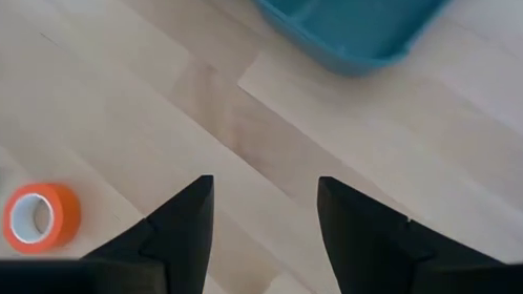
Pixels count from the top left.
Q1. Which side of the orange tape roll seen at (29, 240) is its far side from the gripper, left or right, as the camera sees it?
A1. left

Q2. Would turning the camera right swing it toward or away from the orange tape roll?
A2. away from

